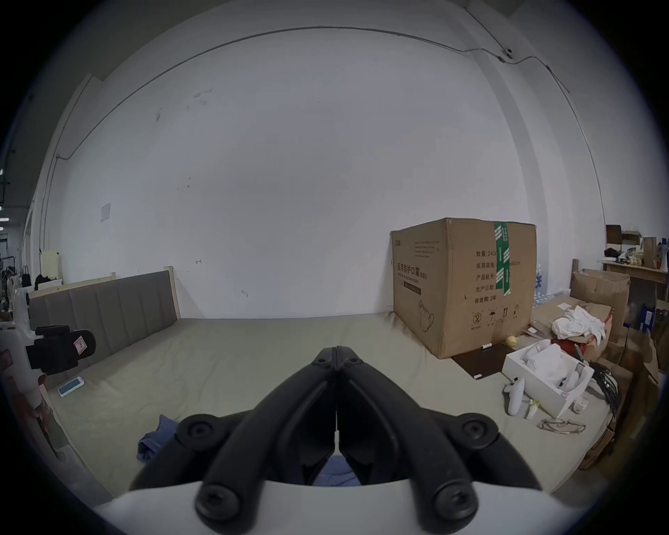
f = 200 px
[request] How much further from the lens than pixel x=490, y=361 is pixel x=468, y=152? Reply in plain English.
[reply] By about 60.1 centimeters.
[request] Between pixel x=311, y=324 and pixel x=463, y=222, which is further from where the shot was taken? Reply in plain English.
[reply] Pixel x=311, y=324 is further away.
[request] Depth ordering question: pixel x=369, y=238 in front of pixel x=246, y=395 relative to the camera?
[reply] No
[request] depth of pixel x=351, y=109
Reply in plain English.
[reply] Roughly 106.2 centimeters.
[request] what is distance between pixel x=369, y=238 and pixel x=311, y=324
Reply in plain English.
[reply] ~59.7 centimeters
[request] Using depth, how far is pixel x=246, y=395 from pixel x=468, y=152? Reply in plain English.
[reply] My estimate is 188.4 centimeters.
